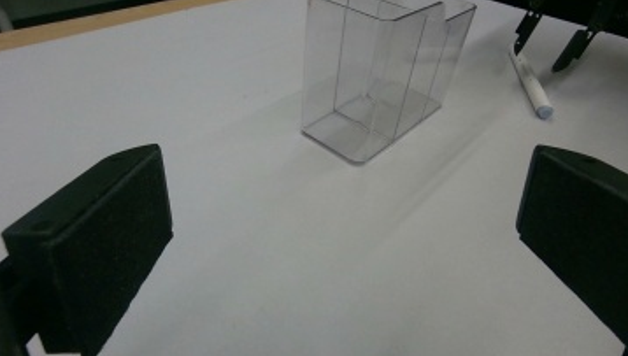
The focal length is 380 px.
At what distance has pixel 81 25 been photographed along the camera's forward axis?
1.524 ft

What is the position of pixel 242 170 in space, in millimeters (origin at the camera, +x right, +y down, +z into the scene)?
(-48, -5, 261)

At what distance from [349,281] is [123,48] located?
1.122 feet

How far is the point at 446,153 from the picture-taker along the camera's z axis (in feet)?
0.96

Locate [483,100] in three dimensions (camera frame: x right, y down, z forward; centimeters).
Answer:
(15.9, -7.2, 35.5)

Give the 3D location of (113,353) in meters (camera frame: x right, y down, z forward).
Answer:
(-0.089, 0.077, 0.167)

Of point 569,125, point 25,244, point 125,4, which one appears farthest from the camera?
point 125,4

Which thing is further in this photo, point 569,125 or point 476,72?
point 476,72

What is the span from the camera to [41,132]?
280 mm

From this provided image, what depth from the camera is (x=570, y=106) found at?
0.36 metres

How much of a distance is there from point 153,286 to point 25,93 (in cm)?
23.8

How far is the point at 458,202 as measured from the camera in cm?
25.2

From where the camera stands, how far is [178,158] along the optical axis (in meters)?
0.27

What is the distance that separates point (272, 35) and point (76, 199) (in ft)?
1.34

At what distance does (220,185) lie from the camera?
250 millimetres

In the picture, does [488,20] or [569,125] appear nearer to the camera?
[569,125]

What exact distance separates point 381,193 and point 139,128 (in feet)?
0.62

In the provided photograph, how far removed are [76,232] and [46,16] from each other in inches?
77.81

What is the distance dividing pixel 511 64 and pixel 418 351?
1.196 ft

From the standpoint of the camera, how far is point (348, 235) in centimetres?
22.5

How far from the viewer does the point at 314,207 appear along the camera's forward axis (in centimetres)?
24.0

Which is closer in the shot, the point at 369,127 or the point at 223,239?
the point at 223,239

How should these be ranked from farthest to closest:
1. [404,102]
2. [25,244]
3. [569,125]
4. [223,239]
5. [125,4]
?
[125,4], [569,125], [404,102], [223,239], [25,244]
